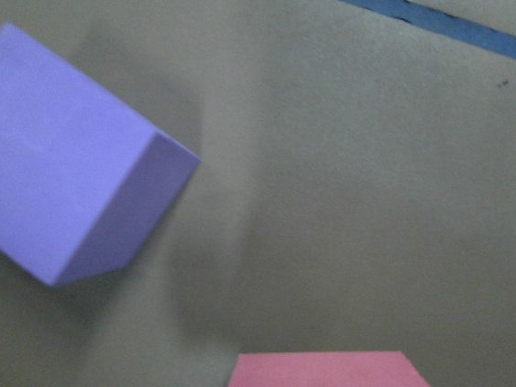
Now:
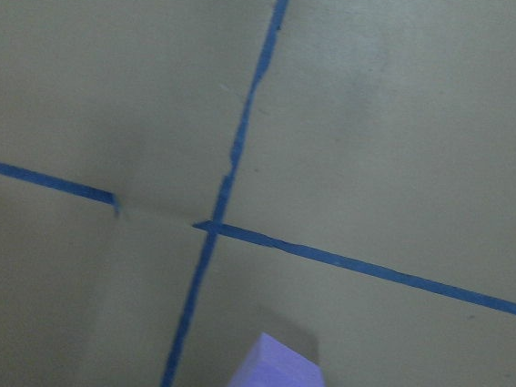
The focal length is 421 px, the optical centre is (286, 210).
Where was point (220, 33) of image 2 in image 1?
out of view
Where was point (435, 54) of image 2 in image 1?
out of view
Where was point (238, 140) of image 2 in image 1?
out of view
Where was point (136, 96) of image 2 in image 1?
out of view
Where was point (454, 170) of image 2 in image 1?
out of view
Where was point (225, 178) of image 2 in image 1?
out of view
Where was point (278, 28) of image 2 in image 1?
out of view
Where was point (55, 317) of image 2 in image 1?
out of view
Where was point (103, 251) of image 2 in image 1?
out of view
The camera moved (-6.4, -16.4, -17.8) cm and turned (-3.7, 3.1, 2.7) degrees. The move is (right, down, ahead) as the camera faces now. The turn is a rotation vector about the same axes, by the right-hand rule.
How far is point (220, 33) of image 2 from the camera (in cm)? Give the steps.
Match in image 1: out of view, so can't triangulate
Depth by eye ≈ 35.8 cm
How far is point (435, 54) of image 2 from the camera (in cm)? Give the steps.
Match in image 1: out of view, so can't triangulate
Depth by eye ≈ 36.6 cm
